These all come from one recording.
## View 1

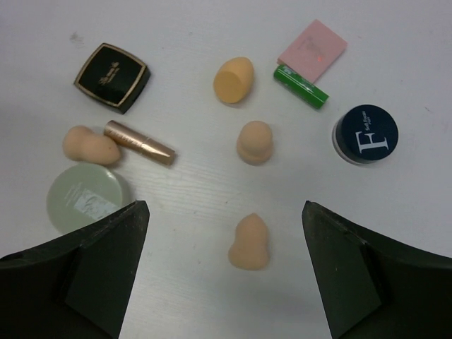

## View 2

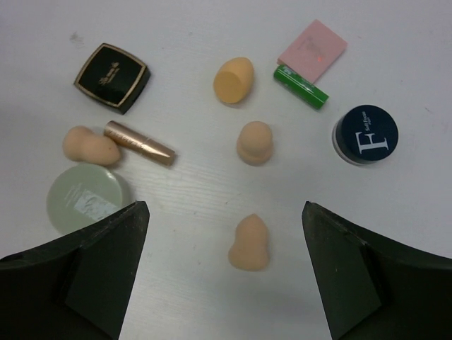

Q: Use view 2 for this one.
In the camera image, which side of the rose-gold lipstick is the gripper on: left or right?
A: Right.
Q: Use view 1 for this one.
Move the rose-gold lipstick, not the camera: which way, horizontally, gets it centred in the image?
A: Right.
